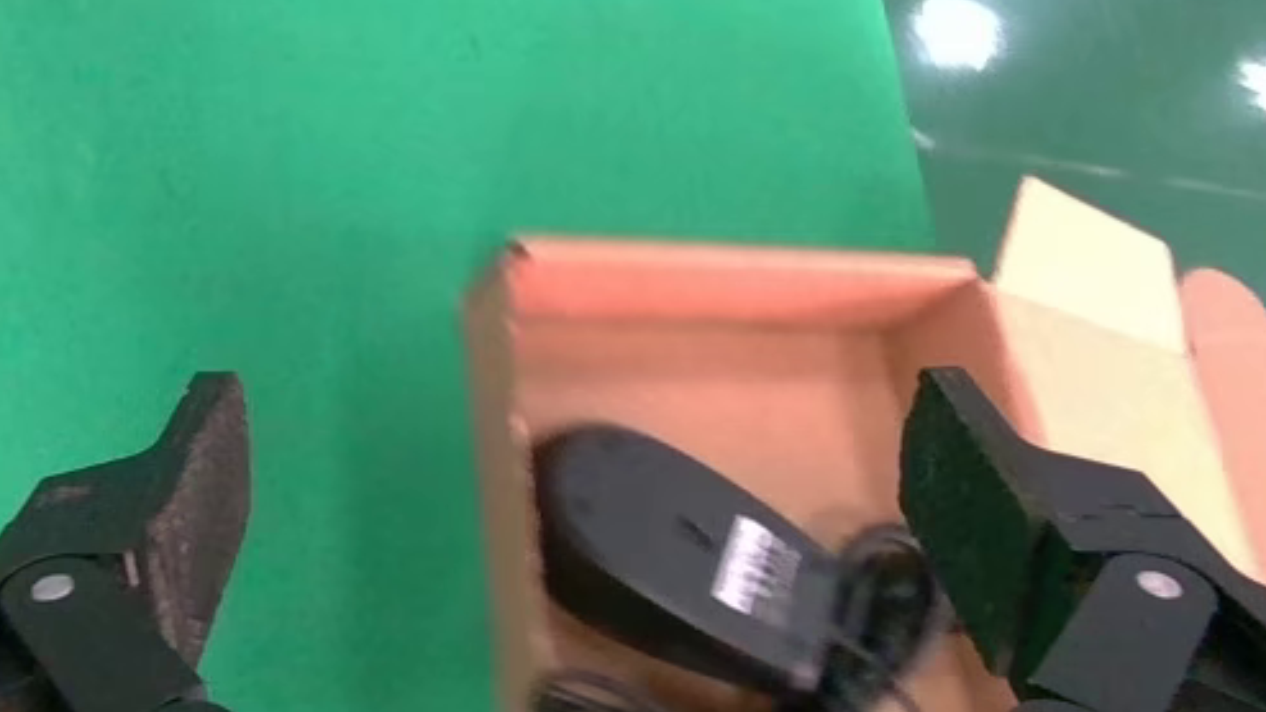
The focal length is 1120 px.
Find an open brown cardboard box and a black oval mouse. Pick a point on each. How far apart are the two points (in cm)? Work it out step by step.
Open brown cardboard box: at (508, 503), depth ≈ 32.3 cm
Black oval mouse: at (665, 546), depth ≈ 32.3 cm
Difference in the image plane ≈ 4.7 cm
Depth difference = 32.3 − 32.3 = 0.0 cm
Straight-line distance = √(difference in the image plane² + depth difference²) = √(4.7² + 0.0²) = 4.7 cm
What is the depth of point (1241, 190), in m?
0.550
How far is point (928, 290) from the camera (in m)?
0.395
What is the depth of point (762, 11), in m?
0.467
